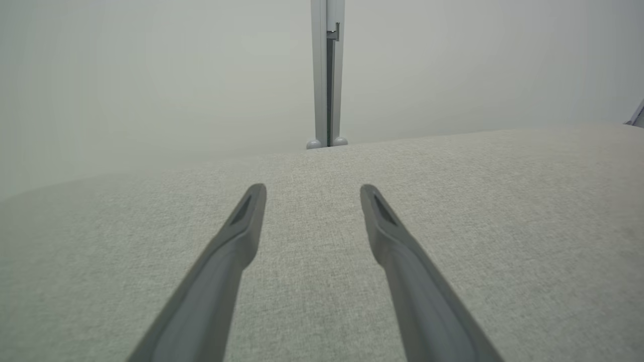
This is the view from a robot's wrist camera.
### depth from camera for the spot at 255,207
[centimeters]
~8.6 centimetres

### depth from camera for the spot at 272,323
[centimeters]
~14.5 centimetres

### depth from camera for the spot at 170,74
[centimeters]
~49.7 centimetres

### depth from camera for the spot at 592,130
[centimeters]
~36.2 centimetres

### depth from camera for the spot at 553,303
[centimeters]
~14.6 centimetres

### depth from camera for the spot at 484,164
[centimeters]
~28.1 centimetres

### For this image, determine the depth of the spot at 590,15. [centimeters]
~56.2 centimetres

